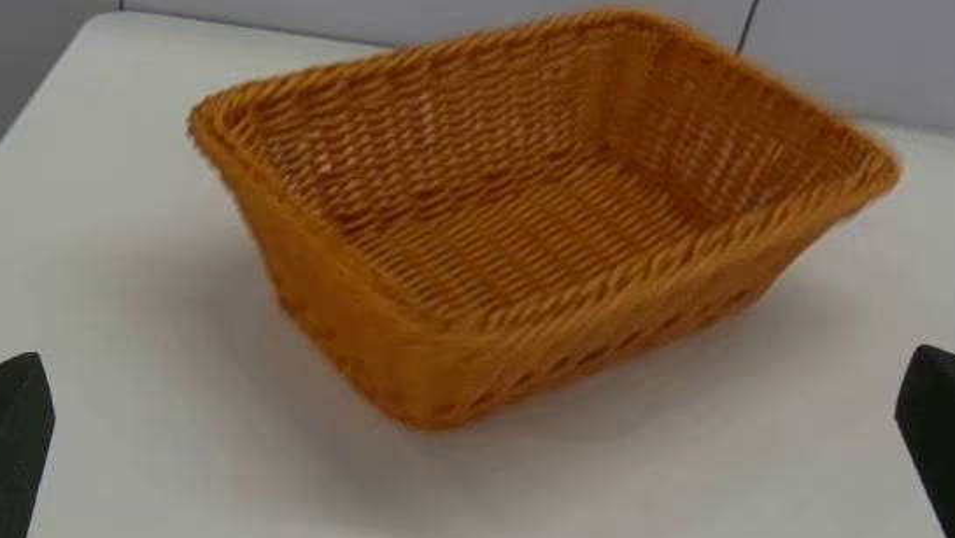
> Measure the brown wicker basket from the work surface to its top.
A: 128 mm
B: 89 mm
B: 89 mm
